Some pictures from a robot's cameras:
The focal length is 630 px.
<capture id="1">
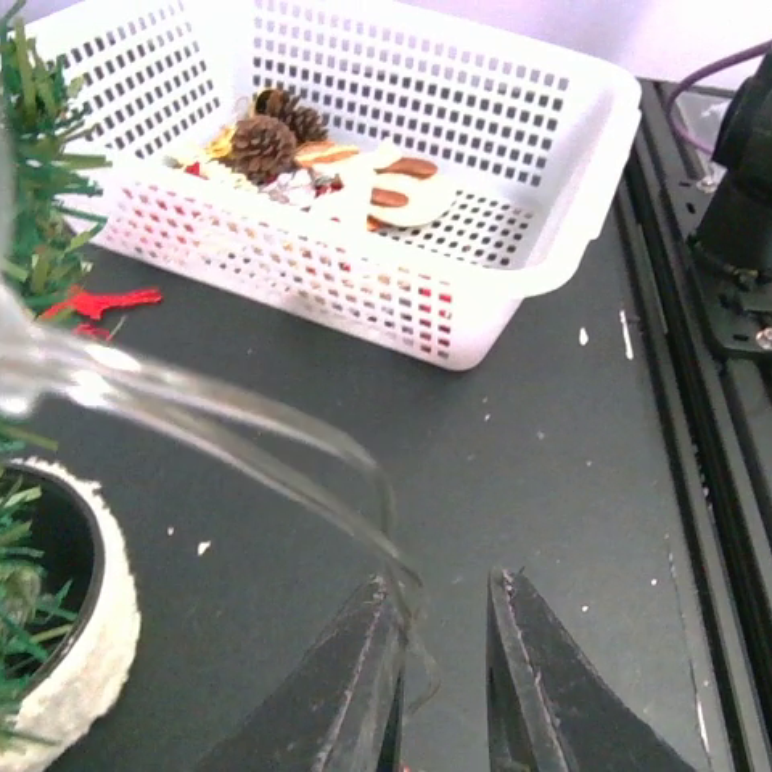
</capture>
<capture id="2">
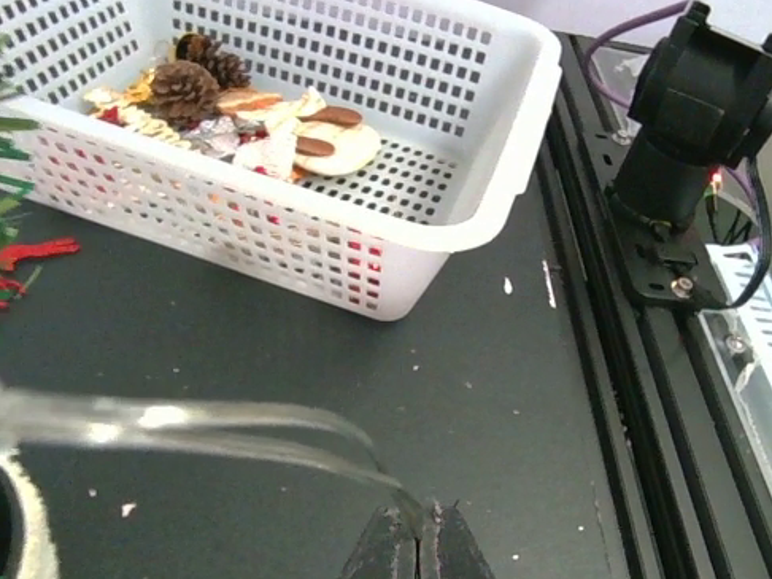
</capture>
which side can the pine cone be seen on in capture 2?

Left.

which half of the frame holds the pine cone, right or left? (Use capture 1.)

Left.

